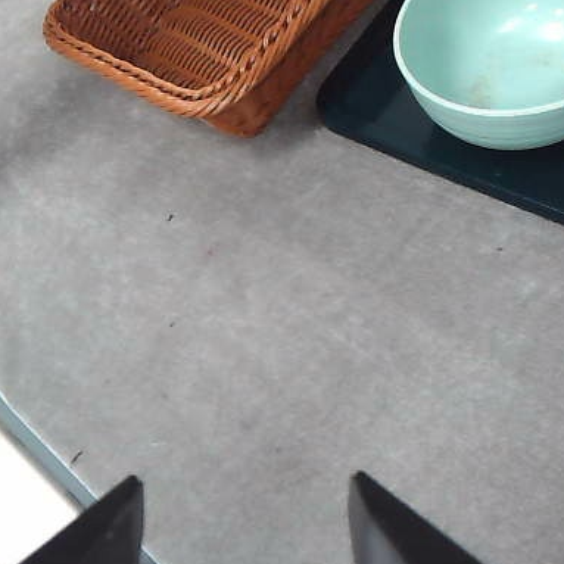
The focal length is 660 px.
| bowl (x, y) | (530, 58) |
